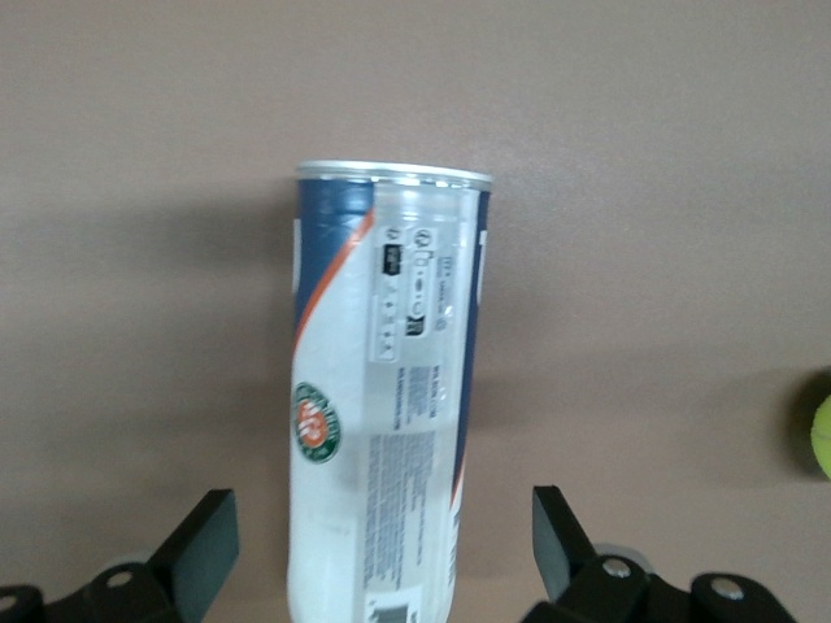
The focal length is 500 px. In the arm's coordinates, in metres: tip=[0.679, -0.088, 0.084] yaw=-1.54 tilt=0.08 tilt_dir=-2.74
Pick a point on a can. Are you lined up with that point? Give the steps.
Can: at (384, 388)
Spot straight below the gripper: (386, 478)
Offset right in the image ≈ 0.001 m
Offset up in the image ≈ 0.033 m
Image right, in the arm's axes = (cos(yaw), sin(yaw)) = (cos(-1.54), sin(-1.54)) = (0.031, -1.000)
Image up, in the arm's axes = (-sin(yaw), cos(yaw)) = (1.000, 0.031)
Move = offset right × image right + offset up × image up = 0.001 × (0.031, -1.000) + 0.033 × (1.000, 0.031) = (0.033, 0.000) m
Target = tip + move = (0.679, -0.088) + (0.033, 0.000) = (0.712, -0.088) m
Length of the move = √(0.033² + 0.000²) = 0.033 m
Lined up (within 0.02 m)? 0.033 ≥ 0.02, so no
